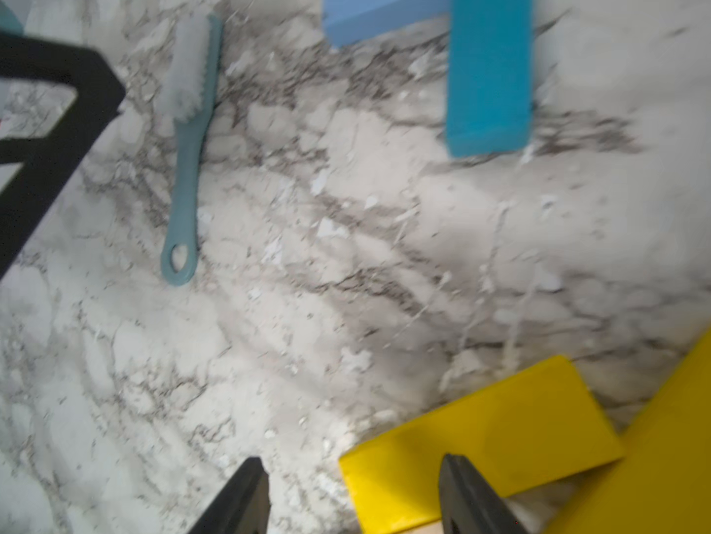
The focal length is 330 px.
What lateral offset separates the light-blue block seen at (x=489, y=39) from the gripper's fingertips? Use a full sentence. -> Laterally, the light-blue block seen at (x=489, y=39) lies away from the gripper tips by 5.2 cm right.
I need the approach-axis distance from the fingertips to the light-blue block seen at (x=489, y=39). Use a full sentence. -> Projected onto the approach axis, the distance from the fingertips to the light-blue block seen at (x=489, y=39) comes to 8.7 cm.
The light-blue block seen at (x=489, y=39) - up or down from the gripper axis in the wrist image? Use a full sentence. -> To aim directly at the light-blue block seen at (x=489, y=39), the end effector must shift, in its own camera frame, up.
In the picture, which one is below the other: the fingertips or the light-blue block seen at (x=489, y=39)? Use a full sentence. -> The fingertips appear below the light-blue block seen at (x=489, y=39) in the picture.
